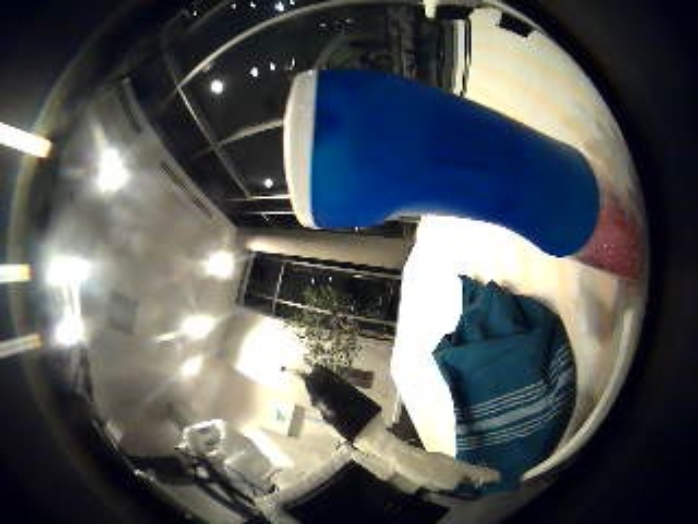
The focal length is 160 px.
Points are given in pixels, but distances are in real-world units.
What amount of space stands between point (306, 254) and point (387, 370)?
2.77 m

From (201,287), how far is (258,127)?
3309 mm

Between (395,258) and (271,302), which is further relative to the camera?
(271,302)

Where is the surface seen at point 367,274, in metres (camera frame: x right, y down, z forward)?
(0.471, 0.361, 3.624)

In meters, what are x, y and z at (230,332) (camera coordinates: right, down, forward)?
(-2.911, 1.894, 3.415)

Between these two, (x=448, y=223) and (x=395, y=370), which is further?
(x=395, y=370)

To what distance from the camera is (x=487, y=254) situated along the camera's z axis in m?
0.28

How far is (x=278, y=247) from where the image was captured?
3364mm

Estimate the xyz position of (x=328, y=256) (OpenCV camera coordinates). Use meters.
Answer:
(-0.333, -0.019, 3.095)

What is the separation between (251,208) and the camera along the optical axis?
3295 mm

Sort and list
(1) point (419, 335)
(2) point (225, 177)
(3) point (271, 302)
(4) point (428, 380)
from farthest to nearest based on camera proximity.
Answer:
(3) point (271, 302), (2) point (225, 177), (1) point (419, 335), (4) point (428, 380)

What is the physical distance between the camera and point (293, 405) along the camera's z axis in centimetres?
257.6

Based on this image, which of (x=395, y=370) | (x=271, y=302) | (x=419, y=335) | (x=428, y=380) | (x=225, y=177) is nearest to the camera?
(x=428, y=380)

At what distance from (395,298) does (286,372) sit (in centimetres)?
287.4

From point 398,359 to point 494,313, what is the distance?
1022 millimetres

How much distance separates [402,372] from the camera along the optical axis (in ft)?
2.63

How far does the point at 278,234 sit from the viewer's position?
3.39 meters

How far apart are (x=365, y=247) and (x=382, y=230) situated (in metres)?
0.74

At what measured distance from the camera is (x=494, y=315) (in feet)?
0.61

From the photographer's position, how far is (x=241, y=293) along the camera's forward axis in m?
3.92

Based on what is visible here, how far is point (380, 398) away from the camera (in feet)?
8.21

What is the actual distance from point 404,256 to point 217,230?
404.4cm

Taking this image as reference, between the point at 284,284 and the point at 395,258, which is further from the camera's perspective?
the point at 284,284
